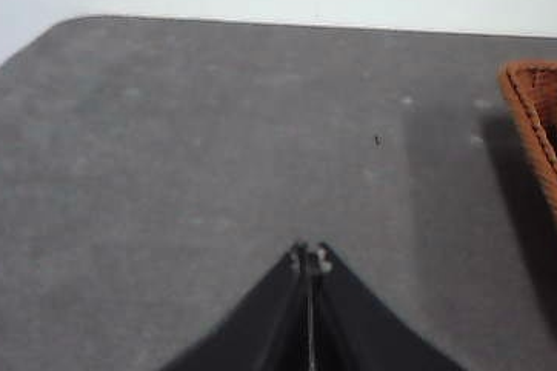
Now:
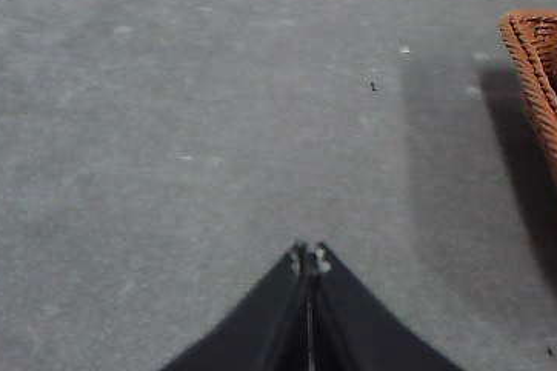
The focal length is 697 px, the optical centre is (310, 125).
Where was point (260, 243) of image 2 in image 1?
hidden
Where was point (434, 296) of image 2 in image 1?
hidden
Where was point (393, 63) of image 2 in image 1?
[396, 115]
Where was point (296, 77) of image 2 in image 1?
[301, 134]
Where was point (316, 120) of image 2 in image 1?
[321, 177]
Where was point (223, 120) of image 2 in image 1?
[231, 181]
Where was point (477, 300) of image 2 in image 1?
[485, 358]
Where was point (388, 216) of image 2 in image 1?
[395, 273]
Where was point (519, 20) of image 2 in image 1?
[515, 71]
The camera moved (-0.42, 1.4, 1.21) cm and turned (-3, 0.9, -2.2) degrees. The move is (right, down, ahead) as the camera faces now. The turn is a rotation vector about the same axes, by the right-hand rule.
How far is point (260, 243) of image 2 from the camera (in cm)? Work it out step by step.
In image 1: hidden, so can't triangulate
Estimated depth ≈ 34.7 cm
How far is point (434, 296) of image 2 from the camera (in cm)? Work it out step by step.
In image 1: hidden, so can't triangulate
Estimated depth ≈ 32.4 cm
